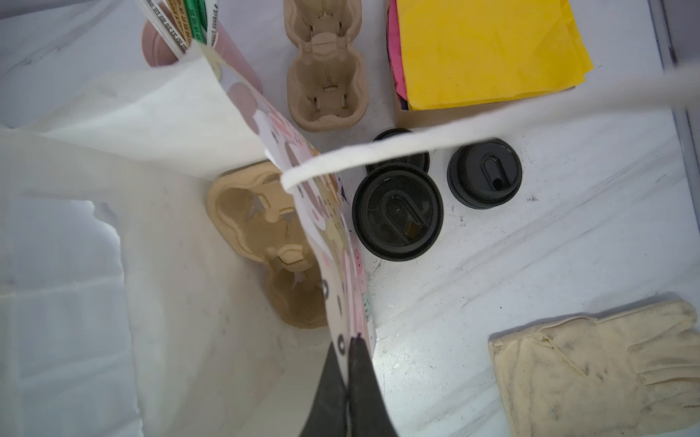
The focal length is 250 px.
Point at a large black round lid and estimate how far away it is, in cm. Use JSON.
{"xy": [485, 170], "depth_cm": 31.1}
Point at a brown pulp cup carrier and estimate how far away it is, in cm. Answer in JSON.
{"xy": [326, 81], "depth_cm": 35.2}
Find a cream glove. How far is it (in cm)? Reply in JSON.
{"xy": [603, 377], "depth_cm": 29.8}
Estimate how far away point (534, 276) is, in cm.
32.5
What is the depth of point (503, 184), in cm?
31.1
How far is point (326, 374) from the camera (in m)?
0.07
